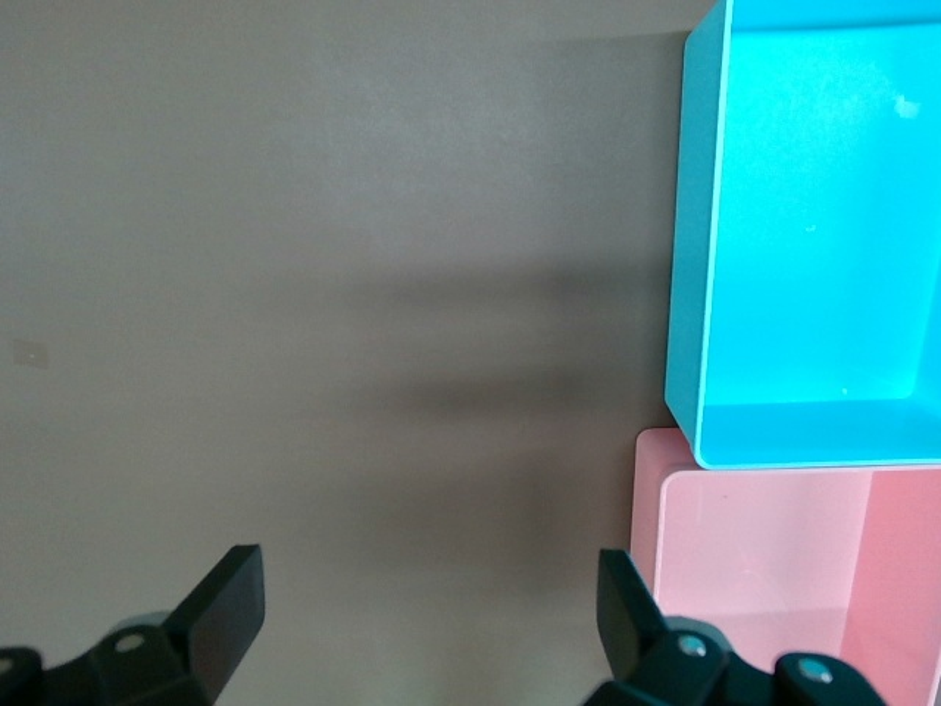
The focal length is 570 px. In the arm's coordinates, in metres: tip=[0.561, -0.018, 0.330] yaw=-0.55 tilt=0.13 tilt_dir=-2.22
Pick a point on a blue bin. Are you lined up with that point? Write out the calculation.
Blue bin: at (804, 353)
Going straight down, the gripper lands at: (462, 330)
Offset right in the image ≈ 0.297 m
Offset up in the image ≈ -0.023 m
Image right, in the arm's axes = (cos(yaw), sin(yaw)) = (cos(-0.55), sin(-0.55)) = (0.853, -0.523)
Image up, in the arm's axes = (-sin(yaw), cos(yaw)) = (0.523, 0.853)
Move = offset right × image right + offset up × image up = 0.297 × (0.853, -0.523) + (-0.023) × (0.523, 0.853) = (0.241, -0.175) m
Goal = tip + move = (0.561, -0.018) + (0.241, -0.175) = (0.802, -0.193) m
Distance to move = √(0.241² + (-0.175)²) = 0.298 m
Lined up (within 0.02 m)? 0.298 ≥ 0.02, so no
